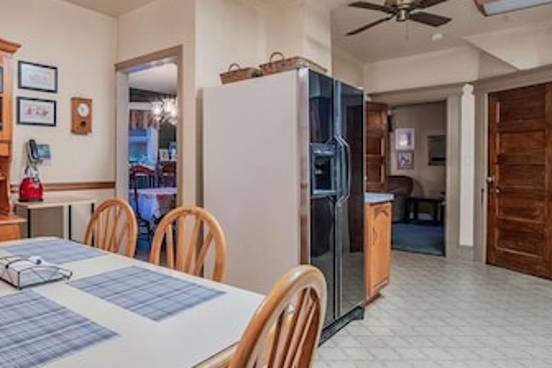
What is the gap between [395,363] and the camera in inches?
99.4

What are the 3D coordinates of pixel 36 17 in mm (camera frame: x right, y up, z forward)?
(-1849, 1300, 2615)

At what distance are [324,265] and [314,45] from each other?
1.91 m

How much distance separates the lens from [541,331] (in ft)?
10.6

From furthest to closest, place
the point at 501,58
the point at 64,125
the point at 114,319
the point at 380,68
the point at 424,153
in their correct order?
the point at 424,153
the point at 380,68
the point at 501,58
the point at 64,125
the point at 114,319

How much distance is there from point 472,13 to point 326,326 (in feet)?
10.6

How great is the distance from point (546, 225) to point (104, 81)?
14.7 feet

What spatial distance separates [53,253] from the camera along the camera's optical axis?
58.2 inches

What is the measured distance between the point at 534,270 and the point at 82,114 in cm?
463

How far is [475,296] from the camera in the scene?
3928 mm

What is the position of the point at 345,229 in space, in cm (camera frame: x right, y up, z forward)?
(42, -30, 293)

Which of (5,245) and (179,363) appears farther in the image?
(5,245)

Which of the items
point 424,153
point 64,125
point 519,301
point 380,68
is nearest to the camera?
point 64,125

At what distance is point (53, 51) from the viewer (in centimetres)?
274

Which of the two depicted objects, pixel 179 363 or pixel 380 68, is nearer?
pixel 179 363

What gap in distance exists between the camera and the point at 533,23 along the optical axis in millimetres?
4565

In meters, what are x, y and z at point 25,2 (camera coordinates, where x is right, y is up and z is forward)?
(-1.90, 1.39, 2.53)

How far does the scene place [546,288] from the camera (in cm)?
435

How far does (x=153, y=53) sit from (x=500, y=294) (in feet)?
11.8

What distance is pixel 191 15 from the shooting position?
2813mm

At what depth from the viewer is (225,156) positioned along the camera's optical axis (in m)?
2.74

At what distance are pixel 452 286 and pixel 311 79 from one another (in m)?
2.66

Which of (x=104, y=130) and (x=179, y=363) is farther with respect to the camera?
(x=104, y=130)
